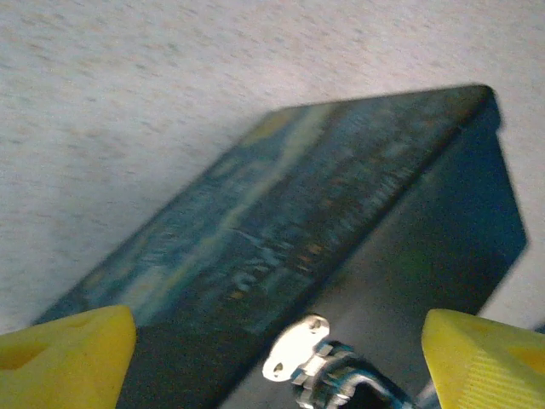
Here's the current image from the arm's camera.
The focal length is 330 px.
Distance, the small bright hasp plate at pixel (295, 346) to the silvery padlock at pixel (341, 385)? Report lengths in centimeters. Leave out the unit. 2.0
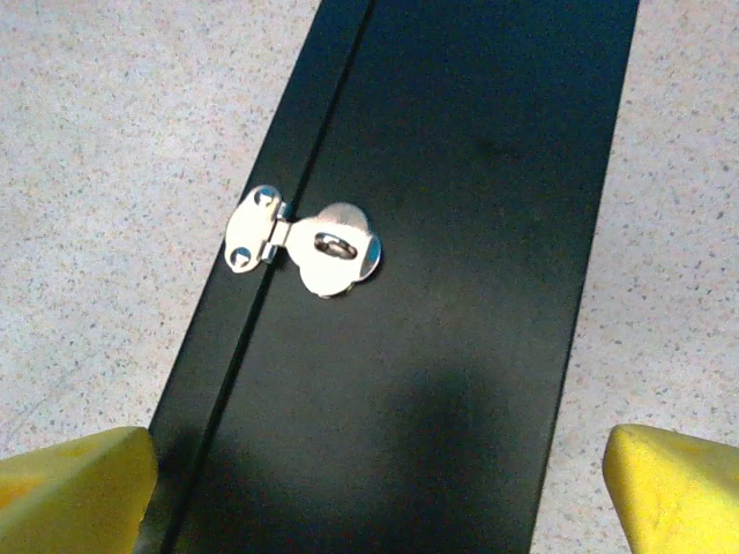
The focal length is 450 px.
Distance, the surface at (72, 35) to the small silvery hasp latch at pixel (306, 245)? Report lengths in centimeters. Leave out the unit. 44.7
